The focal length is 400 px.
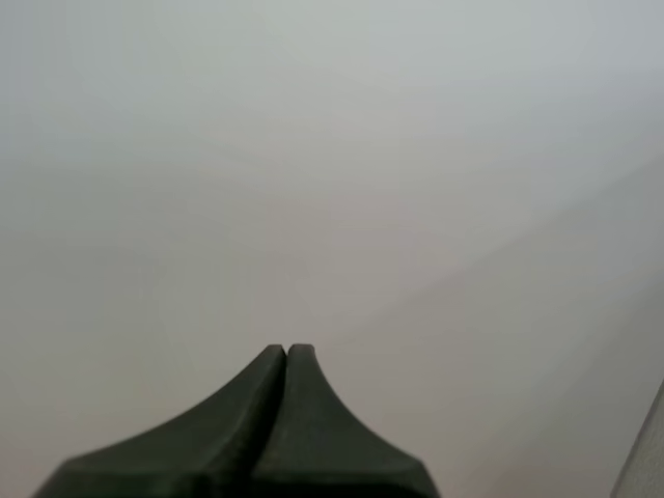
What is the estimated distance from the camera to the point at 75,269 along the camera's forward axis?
0.402 m

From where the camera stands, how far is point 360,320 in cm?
43.0

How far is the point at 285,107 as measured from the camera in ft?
1.137

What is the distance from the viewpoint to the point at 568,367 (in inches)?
18.18

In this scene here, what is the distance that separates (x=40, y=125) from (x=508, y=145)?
41.5 centimetres

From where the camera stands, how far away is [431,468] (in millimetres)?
521

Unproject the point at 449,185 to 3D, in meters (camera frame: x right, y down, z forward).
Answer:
(0.107, -0.063, 0.374)

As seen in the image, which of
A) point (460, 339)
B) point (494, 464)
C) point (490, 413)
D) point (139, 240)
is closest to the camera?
point (139, 240)

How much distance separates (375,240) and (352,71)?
0.154m

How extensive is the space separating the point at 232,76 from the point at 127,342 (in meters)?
0.302

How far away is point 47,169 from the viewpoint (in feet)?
1.192

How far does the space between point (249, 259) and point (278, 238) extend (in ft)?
0.124

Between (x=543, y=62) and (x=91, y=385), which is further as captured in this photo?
(x=91, y=385)

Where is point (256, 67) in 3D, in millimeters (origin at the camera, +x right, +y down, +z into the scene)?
(-65, -156, 336)

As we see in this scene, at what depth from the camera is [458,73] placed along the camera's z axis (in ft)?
1.114

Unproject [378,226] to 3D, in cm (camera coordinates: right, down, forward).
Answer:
(4.2, -2.6, 38.9)

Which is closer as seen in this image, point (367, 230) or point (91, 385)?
point (367, 230)

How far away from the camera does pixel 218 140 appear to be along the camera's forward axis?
356 mm

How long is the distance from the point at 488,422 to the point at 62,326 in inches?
19.78

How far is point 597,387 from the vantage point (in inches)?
18.65

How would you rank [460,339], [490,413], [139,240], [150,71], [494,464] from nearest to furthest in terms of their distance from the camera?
1. [150,71]
2. [139,240]
3. [460,339]
4. [490,413]
5. [494,464]

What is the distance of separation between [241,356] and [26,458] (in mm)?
325

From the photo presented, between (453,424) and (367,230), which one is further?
(453,424)
